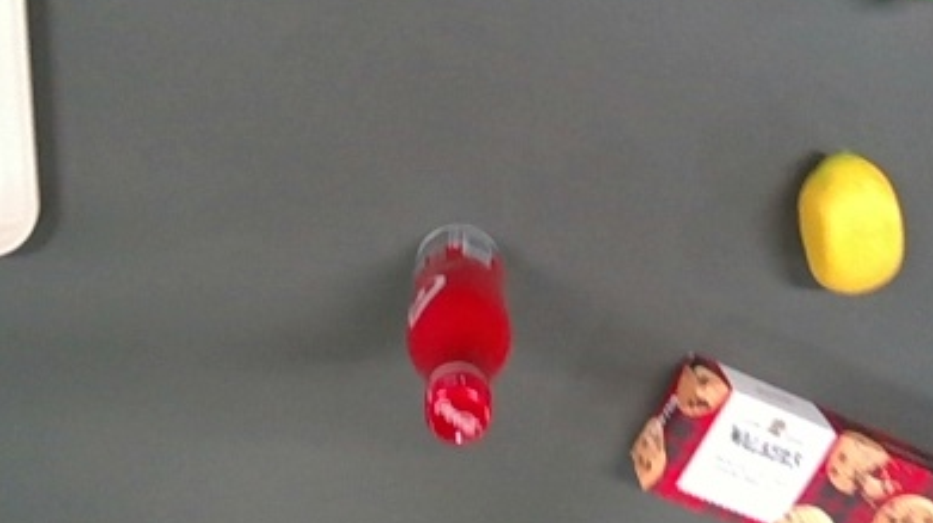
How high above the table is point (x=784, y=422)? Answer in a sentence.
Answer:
Its height is 40 millimeters.
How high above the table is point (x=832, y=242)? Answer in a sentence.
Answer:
Its height is 45 millimeters.
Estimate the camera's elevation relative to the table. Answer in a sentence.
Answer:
It's 529 millimeters up.
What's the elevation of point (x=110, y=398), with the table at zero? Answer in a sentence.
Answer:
It's 0 millimeters up.
